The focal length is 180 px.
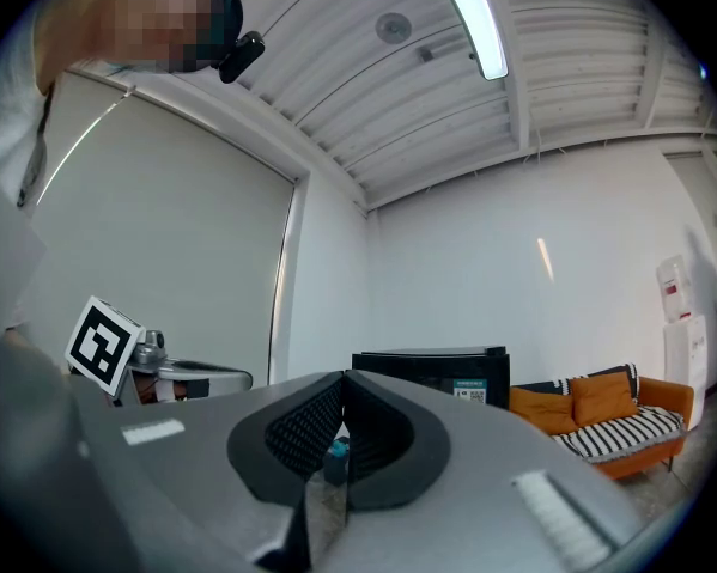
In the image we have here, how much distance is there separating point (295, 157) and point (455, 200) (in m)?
1.729

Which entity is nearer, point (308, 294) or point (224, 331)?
point (224, 331)

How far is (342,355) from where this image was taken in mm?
1554

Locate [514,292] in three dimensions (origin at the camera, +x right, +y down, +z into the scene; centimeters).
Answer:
(132.8, 5.4, 129.5)

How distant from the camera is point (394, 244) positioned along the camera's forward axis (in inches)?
82.82

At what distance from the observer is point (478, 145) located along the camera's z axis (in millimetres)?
1482

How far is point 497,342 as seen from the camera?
1291 millimetres

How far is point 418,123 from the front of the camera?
4.448 feet

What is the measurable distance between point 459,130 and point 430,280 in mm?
1583

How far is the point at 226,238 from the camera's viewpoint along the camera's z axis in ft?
3.647

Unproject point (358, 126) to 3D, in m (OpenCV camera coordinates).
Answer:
(0.025, -1.548, 1.404)

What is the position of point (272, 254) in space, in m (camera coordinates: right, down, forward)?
(-0.726, -0.274, 1.415)

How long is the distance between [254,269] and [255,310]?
0.316 metres

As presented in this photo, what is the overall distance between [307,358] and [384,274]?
1.269m

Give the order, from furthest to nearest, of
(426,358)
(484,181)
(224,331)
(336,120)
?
(484,181) → (336,120) → (224,331) → (426,358)

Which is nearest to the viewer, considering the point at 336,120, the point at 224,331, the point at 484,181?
the point at 224,331

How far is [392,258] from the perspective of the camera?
2076 millimetres

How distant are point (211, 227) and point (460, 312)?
2.136 meters

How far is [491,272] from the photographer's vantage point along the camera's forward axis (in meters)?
1.442

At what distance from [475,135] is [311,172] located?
176.8 cm

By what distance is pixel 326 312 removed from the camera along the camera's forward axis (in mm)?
1481

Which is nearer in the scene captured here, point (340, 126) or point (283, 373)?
point (283, 373)

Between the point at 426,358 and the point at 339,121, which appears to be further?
the point at 339,121
